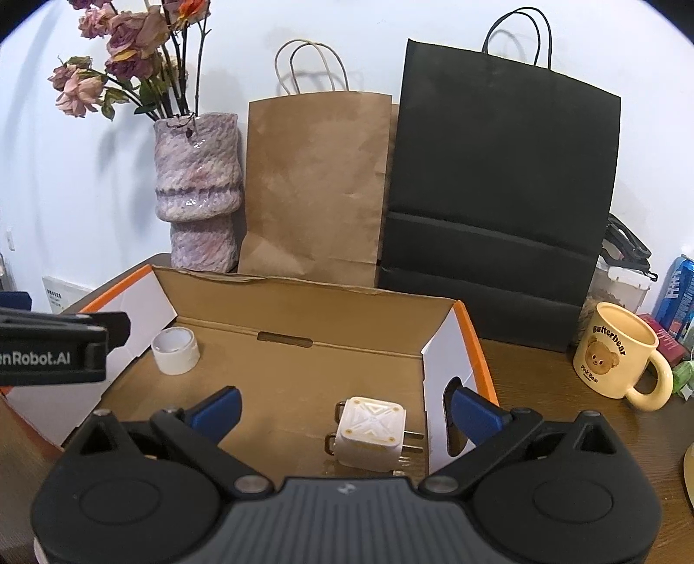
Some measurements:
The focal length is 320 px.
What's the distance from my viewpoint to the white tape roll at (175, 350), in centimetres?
25.2 centimeters
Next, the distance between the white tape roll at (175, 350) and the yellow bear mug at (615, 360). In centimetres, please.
43.0 centimeters
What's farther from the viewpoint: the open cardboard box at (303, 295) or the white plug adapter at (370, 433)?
the open cardboard box
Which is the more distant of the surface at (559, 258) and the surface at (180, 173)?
the surface at (180, 173)
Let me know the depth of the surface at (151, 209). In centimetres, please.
52.5 centimeters
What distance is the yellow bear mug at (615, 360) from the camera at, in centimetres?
24.8 centimeters
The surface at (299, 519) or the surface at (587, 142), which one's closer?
the surface at (299, 519)
